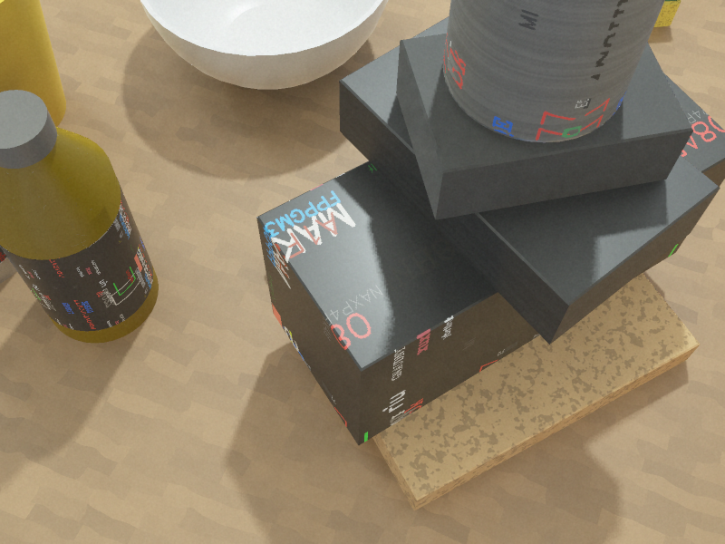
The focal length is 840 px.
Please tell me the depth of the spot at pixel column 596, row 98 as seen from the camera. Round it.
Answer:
The spot at pixel column 596, row 98 appears at a camera distance of 0.27 meters.
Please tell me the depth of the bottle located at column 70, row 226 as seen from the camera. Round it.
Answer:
The bottle located at column 70, row 226 appears at a camera distance of 0.36 meters.
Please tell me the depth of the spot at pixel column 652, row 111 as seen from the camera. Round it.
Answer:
The spot at pixel column 652, row 111 appears at a camera distance of 0.30 meters.
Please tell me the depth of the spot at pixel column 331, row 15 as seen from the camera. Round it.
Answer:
The spot at pixel column 331, row 15 appears at a camera distance of 0.56 meters.
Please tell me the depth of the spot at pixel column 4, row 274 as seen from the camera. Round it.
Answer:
The spot at pixel column 4, row 274 appears at a camera distance of 0.46 meters.
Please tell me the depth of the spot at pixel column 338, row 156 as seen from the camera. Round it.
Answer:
The spot at pixel column 338, row 156 appears at a camera distance of 0.51 meters.
